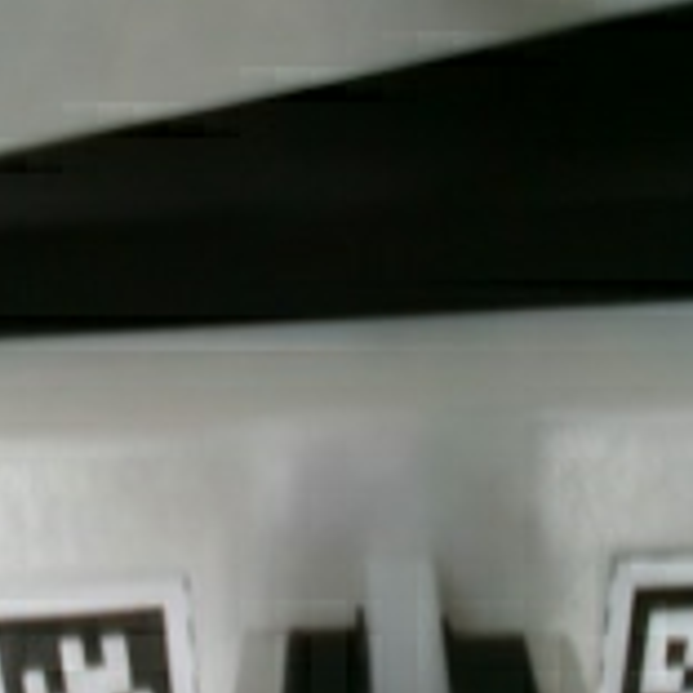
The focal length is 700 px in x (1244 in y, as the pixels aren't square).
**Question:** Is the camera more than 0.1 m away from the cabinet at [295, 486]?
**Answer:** no

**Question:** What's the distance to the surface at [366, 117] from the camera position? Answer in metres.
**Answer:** I'd estimate 0.080 m.

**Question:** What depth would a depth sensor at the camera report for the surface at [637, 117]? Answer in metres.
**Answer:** Depth: 0.081 m.

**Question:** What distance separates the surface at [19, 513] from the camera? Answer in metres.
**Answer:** The camera is 0.071 m from the surface at [19, 513].

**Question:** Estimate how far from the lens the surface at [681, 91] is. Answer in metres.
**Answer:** I'd estimate 0.080 m.

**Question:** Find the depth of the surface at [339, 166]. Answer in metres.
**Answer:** I'd estimate 0.082 m.

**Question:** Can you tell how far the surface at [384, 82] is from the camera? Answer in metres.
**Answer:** The surface at [384, 82] sits about 0.079 m away.

